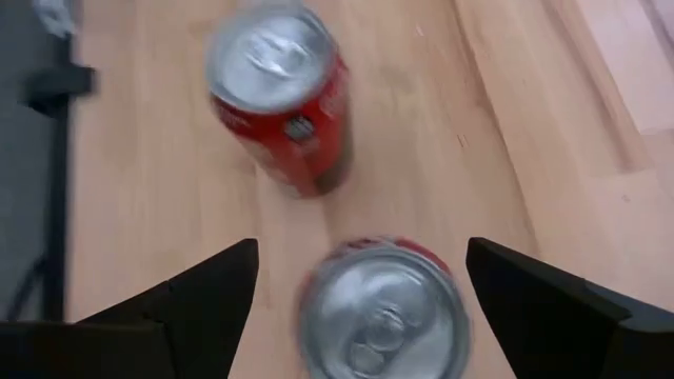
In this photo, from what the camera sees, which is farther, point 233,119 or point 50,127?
point 50,127

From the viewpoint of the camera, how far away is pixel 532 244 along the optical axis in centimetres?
22.9

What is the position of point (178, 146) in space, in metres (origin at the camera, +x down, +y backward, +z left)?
(-0.036, -0.270, 0.123)

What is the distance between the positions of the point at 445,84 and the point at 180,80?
0.715ft

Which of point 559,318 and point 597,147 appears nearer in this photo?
point 559,318

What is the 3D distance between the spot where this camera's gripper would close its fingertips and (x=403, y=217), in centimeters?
13.7

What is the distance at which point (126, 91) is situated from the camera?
288 millimetres

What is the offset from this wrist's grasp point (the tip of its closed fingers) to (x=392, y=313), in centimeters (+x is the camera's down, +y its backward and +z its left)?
(2.1, -0.1, -0.8)

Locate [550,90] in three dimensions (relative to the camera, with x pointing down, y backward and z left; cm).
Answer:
(-7.7, -25.6, -16.4)

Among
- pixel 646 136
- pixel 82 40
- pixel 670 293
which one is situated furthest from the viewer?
pixel 82 40

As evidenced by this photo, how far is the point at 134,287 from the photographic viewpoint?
9.58 inches

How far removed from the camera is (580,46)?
0.865 feet

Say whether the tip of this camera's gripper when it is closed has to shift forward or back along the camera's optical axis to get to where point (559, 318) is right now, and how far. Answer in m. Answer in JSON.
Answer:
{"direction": "back", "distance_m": 0.040}

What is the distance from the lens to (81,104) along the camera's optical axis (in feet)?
0.945

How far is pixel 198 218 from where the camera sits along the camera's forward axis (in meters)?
0.253

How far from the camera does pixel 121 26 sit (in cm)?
30.7

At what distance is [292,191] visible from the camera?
238 mm

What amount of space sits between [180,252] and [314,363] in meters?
0.175

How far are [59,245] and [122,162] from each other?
0.252ft

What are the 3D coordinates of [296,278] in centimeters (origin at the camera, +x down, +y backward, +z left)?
(6.0, -23.6, 2.6)

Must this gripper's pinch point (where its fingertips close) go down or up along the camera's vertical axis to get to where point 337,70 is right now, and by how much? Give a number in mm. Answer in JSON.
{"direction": "up", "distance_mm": 70}

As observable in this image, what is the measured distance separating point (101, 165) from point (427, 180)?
0.255m

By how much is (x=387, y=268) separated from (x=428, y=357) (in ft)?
0.098

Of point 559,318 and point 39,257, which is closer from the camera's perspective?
point 559,318

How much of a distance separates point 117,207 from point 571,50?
0.373 m

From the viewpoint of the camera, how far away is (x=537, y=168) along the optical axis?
0.793 feet

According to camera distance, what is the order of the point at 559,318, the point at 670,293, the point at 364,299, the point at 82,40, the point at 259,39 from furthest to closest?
the point at 82,40
the point at 670,293
the point at 259,39
the point at 364,299
the point at 559,318
